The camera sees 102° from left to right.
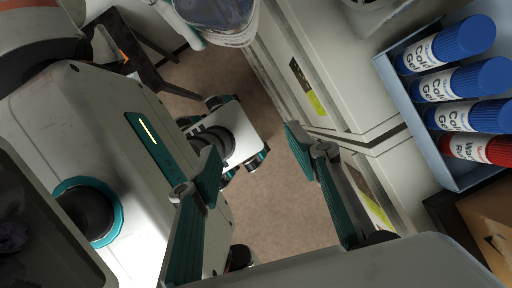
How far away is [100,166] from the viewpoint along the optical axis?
267 mm

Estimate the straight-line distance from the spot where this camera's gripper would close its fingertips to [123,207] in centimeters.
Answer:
21.1

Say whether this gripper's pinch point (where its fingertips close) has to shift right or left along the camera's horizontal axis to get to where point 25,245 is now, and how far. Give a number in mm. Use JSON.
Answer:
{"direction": "left", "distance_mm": 147}

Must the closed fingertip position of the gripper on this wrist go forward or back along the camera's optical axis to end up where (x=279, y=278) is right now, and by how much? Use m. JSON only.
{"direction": "back", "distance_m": 0.125}

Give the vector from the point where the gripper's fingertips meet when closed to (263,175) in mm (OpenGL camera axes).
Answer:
(62, -245, -1511)

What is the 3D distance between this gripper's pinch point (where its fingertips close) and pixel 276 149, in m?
1.492

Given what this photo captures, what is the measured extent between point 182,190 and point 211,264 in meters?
0.244

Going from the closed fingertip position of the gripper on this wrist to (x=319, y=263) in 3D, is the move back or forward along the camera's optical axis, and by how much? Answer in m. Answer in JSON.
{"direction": "back", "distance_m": 0.125}

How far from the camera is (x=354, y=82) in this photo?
0.344 m

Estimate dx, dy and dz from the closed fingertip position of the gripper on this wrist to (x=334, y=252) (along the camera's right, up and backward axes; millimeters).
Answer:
(22, -20, 118)

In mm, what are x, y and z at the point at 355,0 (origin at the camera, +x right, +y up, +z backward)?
(135, 195, -284)

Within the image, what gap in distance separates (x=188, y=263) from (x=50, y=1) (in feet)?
1.365

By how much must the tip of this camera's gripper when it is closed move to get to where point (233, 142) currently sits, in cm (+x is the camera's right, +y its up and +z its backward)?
(-11.5, 1.6, -91.5)

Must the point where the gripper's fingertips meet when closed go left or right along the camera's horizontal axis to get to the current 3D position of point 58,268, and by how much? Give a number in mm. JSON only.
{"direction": "left", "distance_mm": 136}

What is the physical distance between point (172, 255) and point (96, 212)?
0.764 feet

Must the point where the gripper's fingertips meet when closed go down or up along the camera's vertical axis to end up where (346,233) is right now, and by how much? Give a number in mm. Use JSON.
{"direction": "down", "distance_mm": 22}

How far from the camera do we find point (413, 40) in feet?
1.082

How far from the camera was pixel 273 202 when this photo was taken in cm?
170.6

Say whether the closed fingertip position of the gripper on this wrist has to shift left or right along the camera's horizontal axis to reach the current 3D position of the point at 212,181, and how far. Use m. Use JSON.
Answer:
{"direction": "left", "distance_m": 0.030}

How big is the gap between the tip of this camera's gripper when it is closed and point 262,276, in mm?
126
